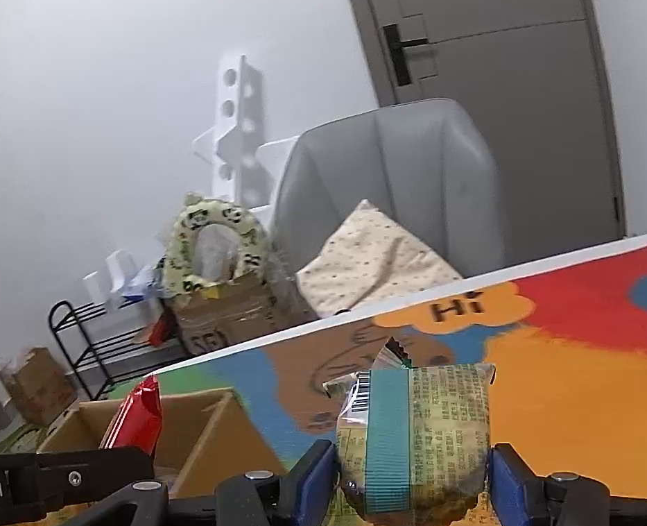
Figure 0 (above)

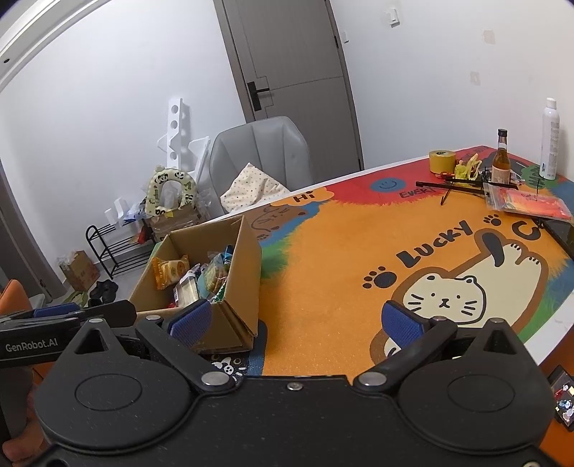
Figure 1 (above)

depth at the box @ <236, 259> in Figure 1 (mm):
336
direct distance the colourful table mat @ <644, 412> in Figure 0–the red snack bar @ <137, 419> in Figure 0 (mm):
303
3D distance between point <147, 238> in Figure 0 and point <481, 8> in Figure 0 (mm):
1565
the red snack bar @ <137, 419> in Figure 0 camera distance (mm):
189
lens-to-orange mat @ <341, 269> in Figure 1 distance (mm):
421
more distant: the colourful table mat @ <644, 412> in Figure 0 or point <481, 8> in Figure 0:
point <481, 8> in Figure 0
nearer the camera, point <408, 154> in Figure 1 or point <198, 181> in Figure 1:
point <408, 154> in Figure 1
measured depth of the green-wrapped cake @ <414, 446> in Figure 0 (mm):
124
